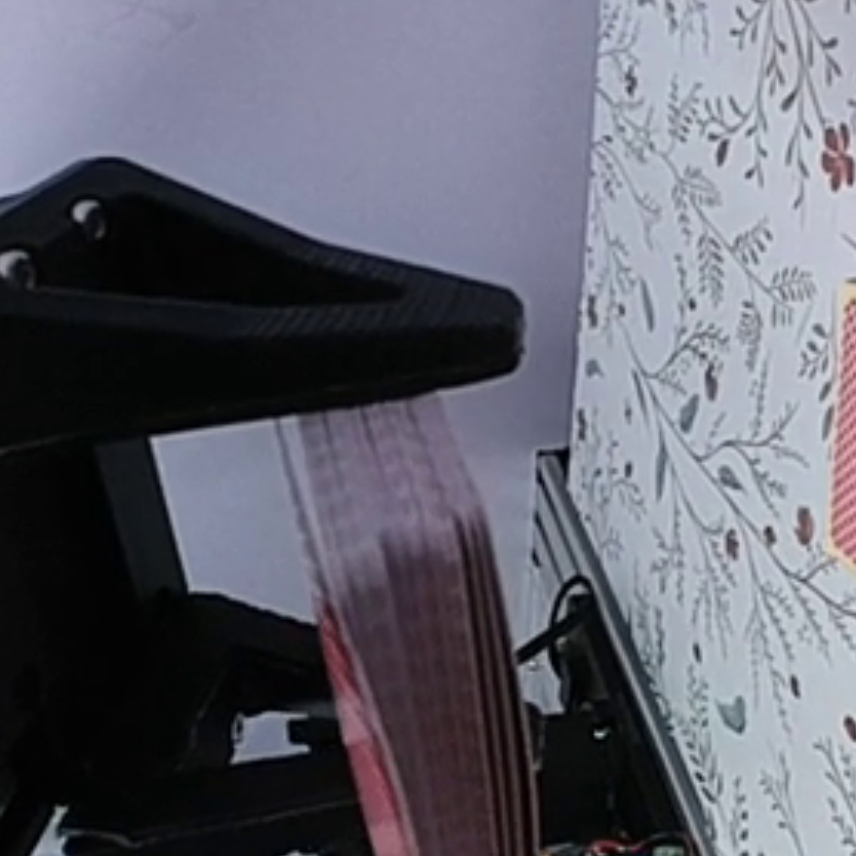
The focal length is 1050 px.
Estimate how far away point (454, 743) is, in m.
0.104
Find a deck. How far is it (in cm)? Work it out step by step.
Pixel: (420, 691)
Edges: (345, 748), (520, 713)
Size in pixels = sqrt((520 - 345)**2 + (748 - 713)**2) = 178 px
Actual size ~ 1.8 cm
Depth = focal length * actual size / size in pixels = 1050 * 1.8 / 178 = 10.6 cm
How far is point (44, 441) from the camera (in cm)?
11.7
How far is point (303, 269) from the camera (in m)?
0.138
